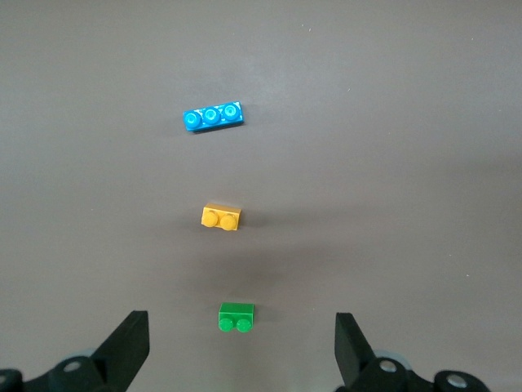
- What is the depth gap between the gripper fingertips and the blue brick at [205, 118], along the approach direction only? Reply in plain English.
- The remaining forward travel before the fingers are even with the blue brick at [205, 118] is 14.1 in.
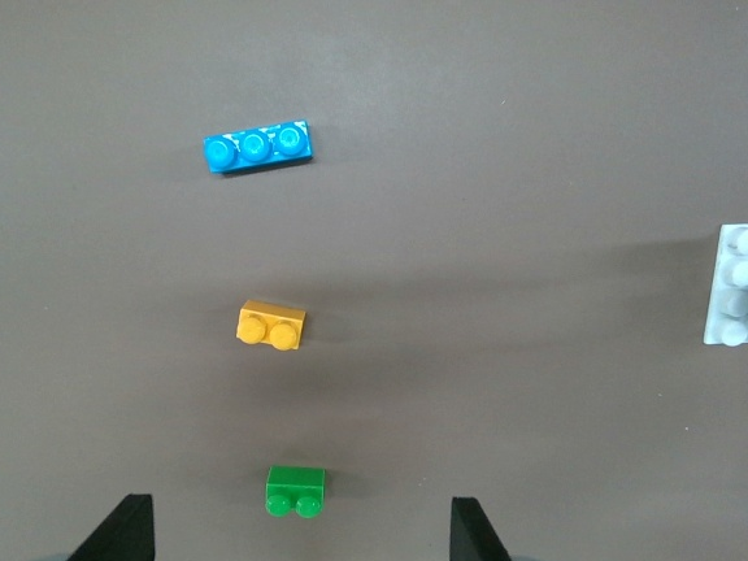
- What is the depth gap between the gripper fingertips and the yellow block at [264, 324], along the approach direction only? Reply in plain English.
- The remaining forward travel before the fingers are even with the yellow block at [264, 324] is 13.1 in.
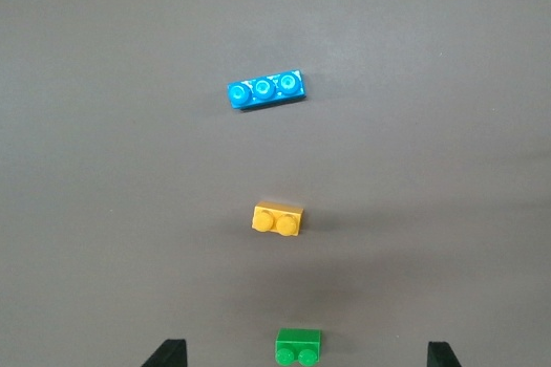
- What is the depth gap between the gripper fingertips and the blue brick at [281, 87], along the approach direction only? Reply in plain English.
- The remaining forward travel before the fingers are even with the blue brick at [281, 87] is 14.0 in.
